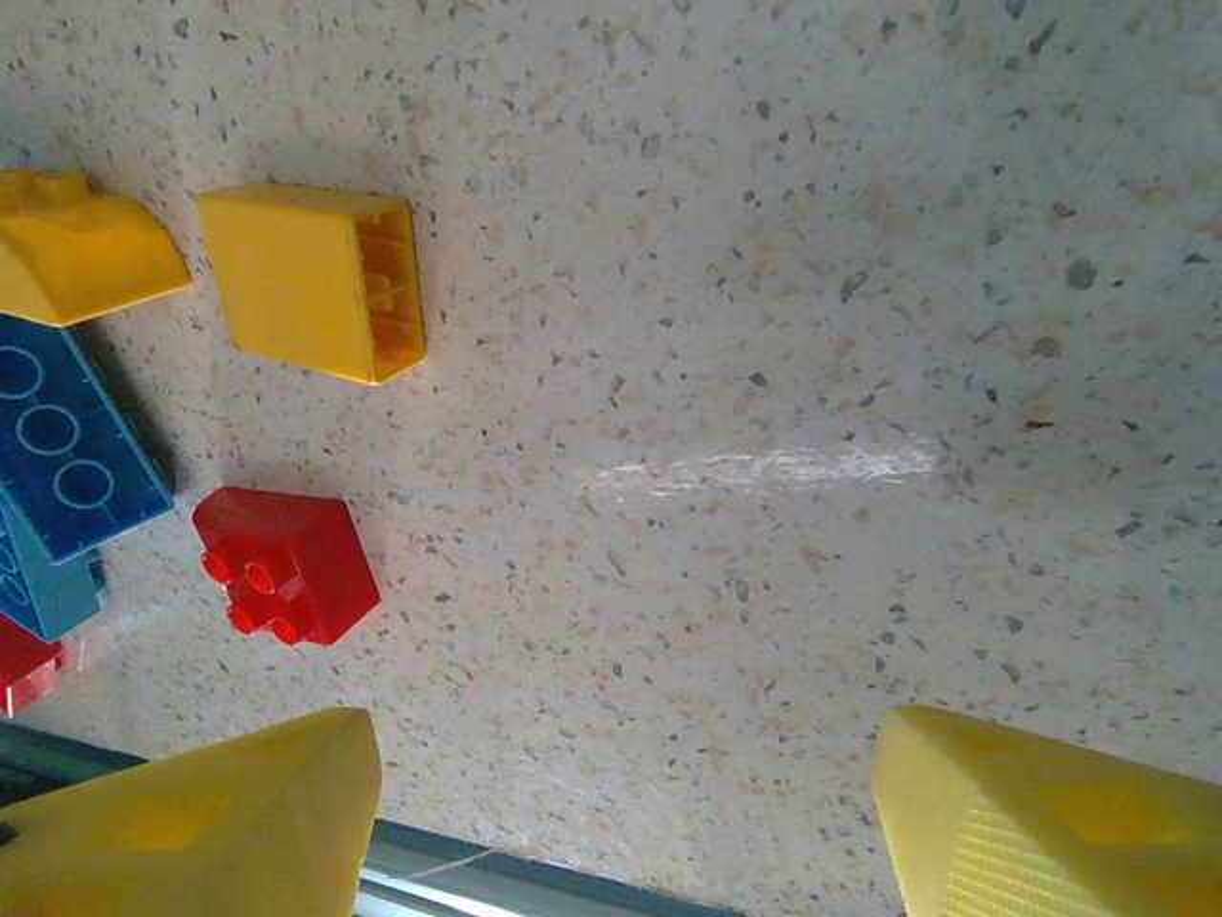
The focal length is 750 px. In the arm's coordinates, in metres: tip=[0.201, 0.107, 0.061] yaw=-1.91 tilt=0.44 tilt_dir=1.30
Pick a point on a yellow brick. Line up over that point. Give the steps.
Yellow brick: at (316, 281)
Spot straight below the gripper: (751, 528)
Offset right in the image ≈ -0.079 m
Offset up in the image ≈ 0.041 m
Image right, in the arm's axes = (cos(yaw), sin(yaw)) = (cos(-1.91), sin(-1.91)) = (-0.333, -0.943)
Image up, in the arm's axes = (-sin(yaw), cos(yaw)) = (0.943, -0.333)
Move = offset right * image right + offset up * image up = -0.079 * (-0.333, -0.943) + 0.041 * (0.943, -0.333) = (0.065, 0.061) m
Target = tip + move = (0.201, 0.107) + (0.065, 0.061) = (0.266, 0.168) m
Distance to move = sqrt(0.065^2 + 0.061^2) = 0.089 m
Lined up already (within 0.02 m)? 0.089 >= 0.02, so no
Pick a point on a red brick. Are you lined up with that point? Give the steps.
Red brick: at (289, 562)
Spot straight below the gripper: (751, 528)
Offset right in the image ≈ -0.104 m
Offset up in the image ≈ -0.027 m
Image right, in the arm's axes = (cos(yaw), sin(yaw)) = (cos(-1.91), sin(-1.91)) = (-0.333, -0.943)
Image up, in the arm's axes = (-sin(yaw), cos(yaw)) = (0.943, -0.333)
Move = offset right * image right + offset up * image up = -0.104 * (-0.333, -0.943) + (-0.027) * (0.943, -0.333) = (0.009, 0.107) m
Target = tip + move = (0.201, 0.107) + (0.009, 0.107) = (0.210, 0.214) m
Distance to move = sqrt(0.009^2 + 0.107^2) = 0.107 m
Lined up (within 0.02 m)? 0.107 >= 0.02, so no
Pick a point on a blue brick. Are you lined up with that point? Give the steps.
Blue brick: at (67, 440)
Spot straight below the gripper: (751, 528)
Offset right in the image ≈ -0.176 m
Offset up in the image ≈ -0.009 m (measured in the arm's xy plane; from this camera angle, the point appears above the landing spot)
Image right, in the arm's axes = (cos(yaw), sin(yaw)) = (cos(-1.91), sin(-1.91)) = (-0.333, -0.943)
Image up, in the arm's axes = (-sin(yaw), cos(yaw)) = (0.943, -0.333)
Move = offset right * image right + offset up * image up = -0.176 * (-0.333, -0.943) + (-0.009) * (0.943, -0.333) = (0.050, 0.169) m
Target = tip + move = (0.201, 0.107) + (0.050, 0.169) = (0.251, 0.276) m
Distance to move = sqrt(0.050^2 + 0.169^2) = 0.176 m
Lined up (within 0.02 m)? 0.176 >= 0.02, so no
